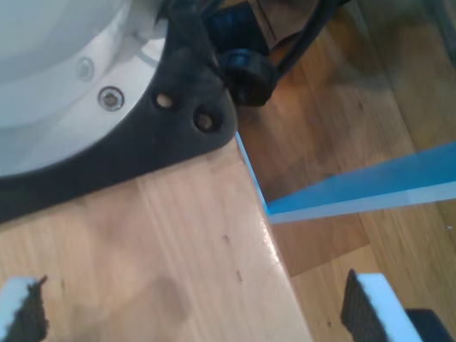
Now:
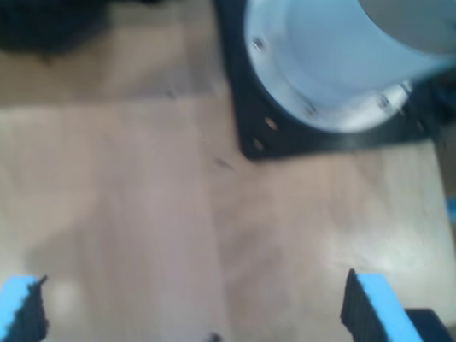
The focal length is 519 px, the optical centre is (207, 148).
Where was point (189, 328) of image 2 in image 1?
out of view
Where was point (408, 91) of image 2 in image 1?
moved
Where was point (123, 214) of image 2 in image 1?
out of view
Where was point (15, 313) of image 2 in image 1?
on the gripper
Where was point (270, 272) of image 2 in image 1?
out of view
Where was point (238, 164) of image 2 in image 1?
out of view
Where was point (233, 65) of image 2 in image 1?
out of view
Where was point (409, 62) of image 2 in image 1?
moved
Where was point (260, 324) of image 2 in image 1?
out of view
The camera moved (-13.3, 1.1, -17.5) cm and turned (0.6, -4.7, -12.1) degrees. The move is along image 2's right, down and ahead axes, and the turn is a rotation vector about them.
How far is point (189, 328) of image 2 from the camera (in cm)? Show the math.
Match in image 1: out of view, so can't triangulate
Estimated depth: about 31.8 cm
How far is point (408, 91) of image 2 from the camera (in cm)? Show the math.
Match in image 1: it moved, so can't triangulate
Estimated depth: about 26.3 cm
